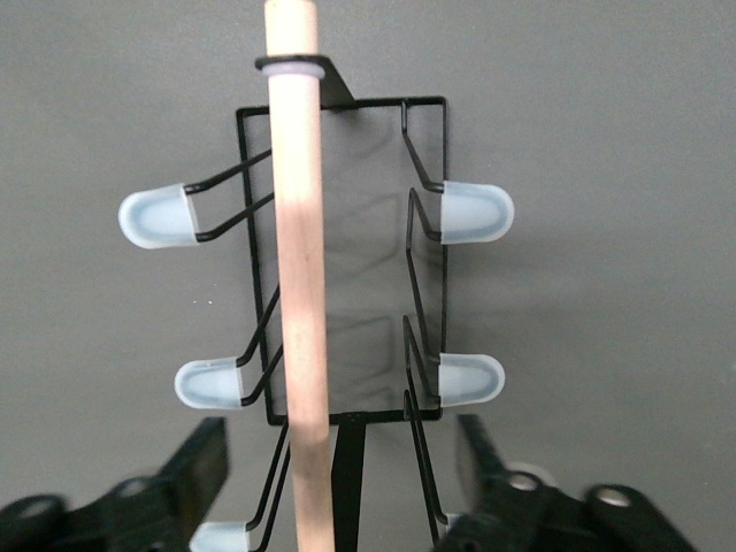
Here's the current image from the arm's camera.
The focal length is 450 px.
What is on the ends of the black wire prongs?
Translucent whitish caps
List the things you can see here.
Wooden rod, black wire rack, whitish caps, black gripper fingers, grey surface
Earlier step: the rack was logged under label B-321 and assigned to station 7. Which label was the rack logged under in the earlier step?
B-321
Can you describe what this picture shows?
A black wire rack with translucent white-tipped prongs stands on a grey surface, with a pale wooden rod running through a ring at its top and black gripper fingers at the lower edge.
Looking at this photo, what's the depth of the rod at pixel (298, 230)?
Roughly 0.125 m.
